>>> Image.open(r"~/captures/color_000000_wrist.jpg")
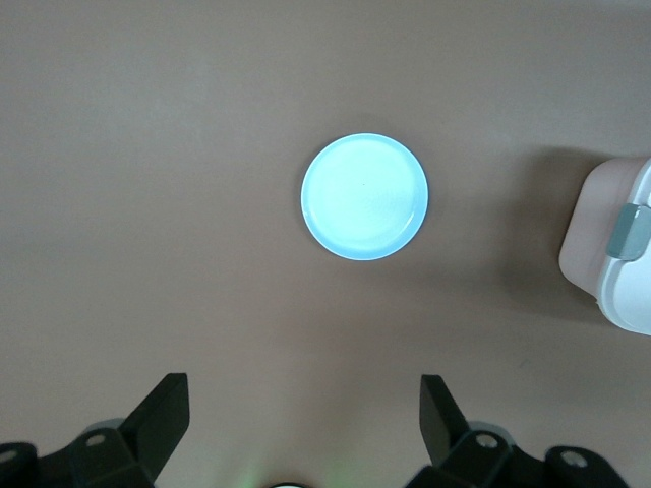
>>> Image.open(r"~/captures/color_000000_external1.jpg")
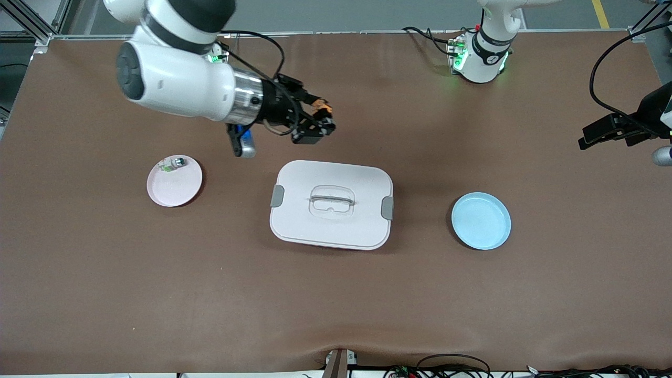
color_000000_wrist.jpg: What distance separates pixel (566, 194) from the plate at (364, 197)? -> Approximately 30.7 cm
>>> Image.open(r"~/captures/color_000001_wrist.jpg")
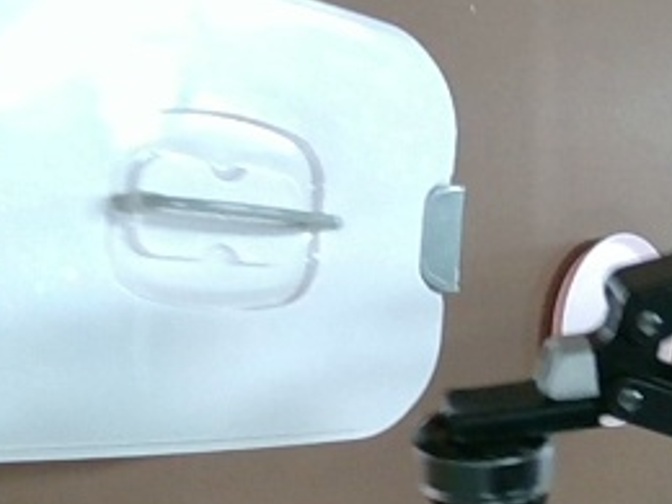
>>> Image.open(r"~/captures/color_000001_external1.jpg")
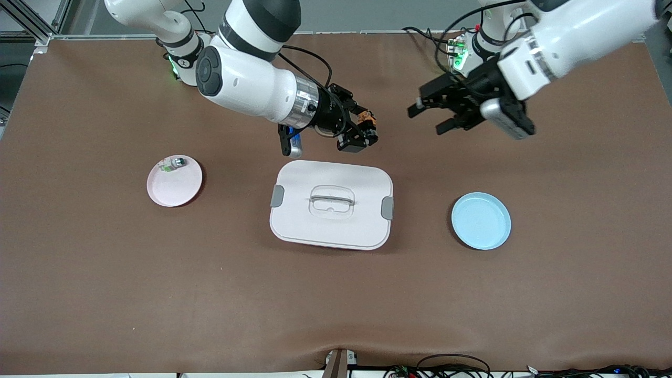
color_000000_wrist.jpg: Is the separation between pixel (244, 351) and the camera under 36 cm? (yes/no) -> No
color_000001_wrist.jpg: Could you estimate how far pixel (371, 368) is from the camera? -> Approximately 56.1 cm
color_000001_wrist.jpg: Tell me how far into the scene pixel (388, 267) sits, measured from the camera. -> Approximately 56.6 cm
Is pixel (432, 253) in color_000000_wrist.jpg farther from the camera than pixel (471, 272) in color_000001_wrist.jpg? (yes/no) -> No
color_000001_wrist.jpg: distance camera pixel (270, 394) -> Approximately 51.9 cm
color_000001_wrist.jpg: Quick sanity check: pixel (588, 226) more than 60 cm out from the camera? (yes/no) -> Yes
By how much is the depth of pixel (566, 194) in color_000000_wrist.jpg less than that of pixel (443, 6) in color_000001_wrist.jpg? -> 19.6 cm
